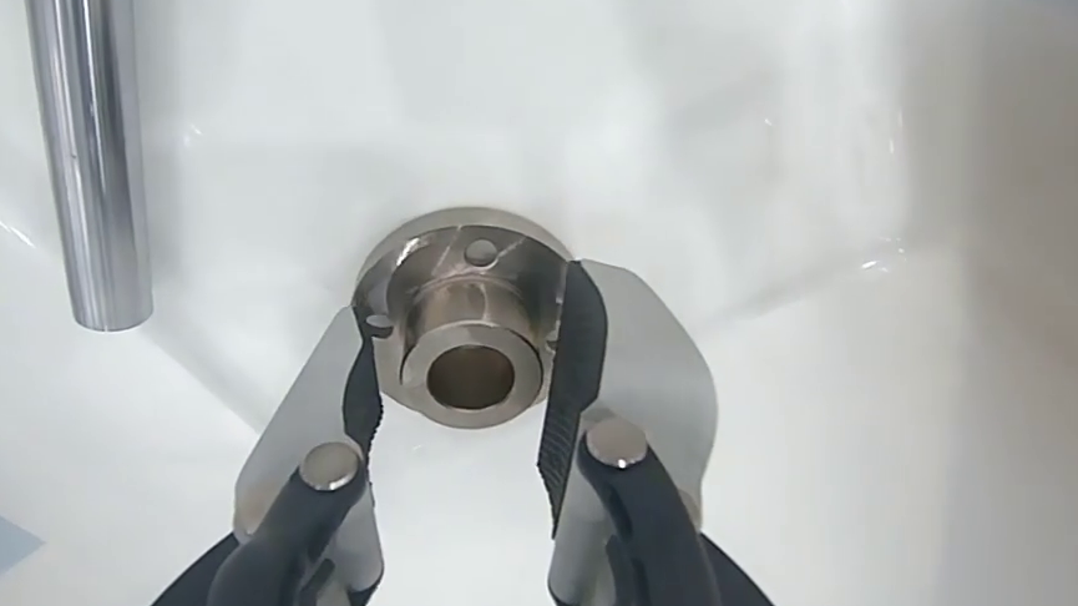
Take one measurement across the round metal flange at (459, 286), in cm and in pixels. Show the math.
Real size ≈ 4.7 cm
Edges: (437, 421), (473, 209)
Apparent size = √((473 − 437)² + (421 − 209)²) = 215 px
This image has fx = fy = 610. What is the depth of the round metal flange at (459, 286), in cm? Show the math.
Distance from the camera = focal length × real size / apparent size = 610 × 4.7 / 215 = 13.3 cm
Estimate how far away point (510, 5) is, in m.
0.117
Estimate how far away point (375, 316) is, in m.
0.140
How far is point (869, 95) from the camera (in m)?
0.134
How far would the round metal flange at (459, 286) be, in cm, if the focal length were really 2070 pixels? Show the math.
Distance from the camera = focal length × real size / apparent size = 2070 × 4.7 / 215 = 45.3 cm
